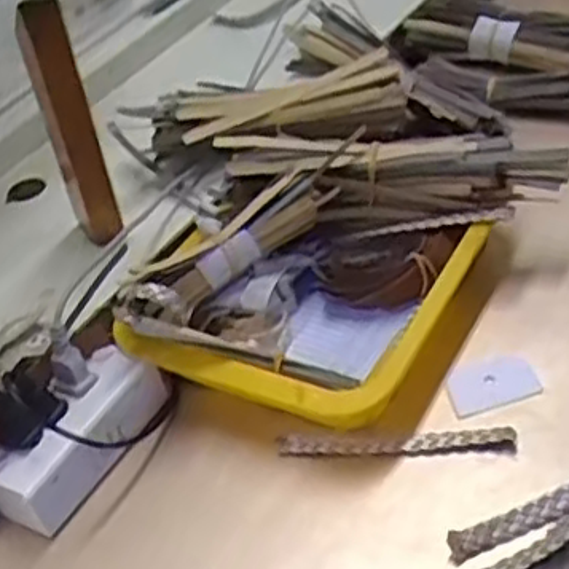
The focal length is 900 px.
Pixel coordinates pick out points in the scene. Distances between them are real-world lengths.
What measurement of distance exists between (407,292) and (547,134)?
23.3cm

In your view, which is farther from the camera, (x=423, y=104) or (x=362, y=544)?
(x=423, y=104)

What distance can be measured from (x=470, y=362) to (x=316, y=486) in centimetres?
12.8

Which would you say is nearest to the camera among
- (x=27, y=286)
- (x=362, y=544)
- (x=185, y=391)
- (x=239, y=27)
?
(x=362, y=544)

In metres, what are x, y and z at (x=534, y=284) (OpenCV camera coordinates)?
(0.165, 0.000, 0.606)

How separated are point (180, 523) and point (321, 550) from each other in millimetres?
87

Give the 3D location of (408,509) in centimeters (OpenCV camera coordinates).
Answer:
(6.7, 12.2, 48.9)

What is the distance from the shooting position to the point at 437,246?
0.622m

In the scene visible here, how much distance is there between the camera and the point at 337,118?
0.692 metres

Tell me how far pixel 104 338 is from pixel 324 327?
0.146m

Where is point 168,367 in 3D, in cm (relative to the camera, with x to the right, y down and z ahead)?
(-7.2, 5.1, 55.2)

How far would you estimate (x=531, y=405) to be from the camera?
1.749 ft

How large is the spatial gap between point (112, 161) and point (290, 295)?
8.42 inches

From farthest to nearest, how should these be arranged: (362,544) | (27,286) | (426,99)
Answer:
1. (426,99)
2. (27,286)
3. (362,544)

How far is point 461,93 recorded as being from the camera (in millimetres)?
751

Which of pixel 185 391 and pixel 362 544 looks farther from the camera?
pixel 185 391

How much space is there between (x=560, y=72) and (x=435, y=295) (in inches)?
12.35

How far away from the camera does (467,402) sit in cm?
54.8

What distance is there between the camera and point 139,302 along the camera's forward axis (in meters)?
0.552

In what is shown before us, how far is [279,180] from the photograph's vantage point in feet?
2.048

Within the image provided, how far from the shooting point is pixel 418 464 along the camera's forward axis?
513 millimetres

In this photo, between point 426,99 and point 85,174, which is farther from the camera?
point 426,99

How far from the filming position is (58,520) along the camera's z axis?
512 millimetres
